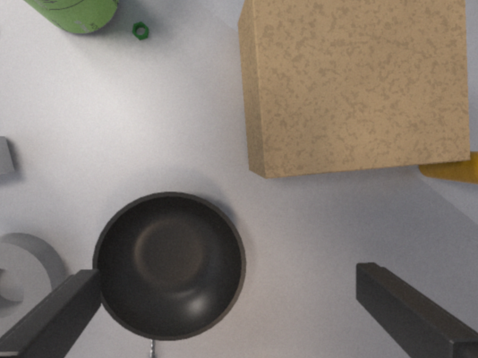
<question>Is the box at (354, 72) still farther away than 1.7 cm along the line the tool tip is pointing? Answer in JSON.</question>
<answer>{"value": true}</answer>
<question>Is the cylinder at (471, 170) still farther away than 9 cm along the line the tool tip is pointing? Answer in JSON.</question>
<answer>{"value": false}</answer>
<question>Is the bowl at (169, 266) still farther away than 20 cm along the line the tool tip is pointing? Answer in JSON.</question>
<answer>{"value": false}</answer>
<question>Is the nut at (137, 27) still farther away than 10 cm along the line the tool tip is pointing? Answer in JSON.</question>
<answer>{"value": false}</answer>
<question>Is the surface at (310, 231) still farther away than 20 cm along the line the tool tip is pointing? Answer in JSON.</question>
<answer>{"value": false}</answer>
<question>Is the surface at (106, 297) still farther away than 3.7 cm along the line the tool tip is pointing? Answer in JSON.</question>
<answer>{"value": true}</answer>
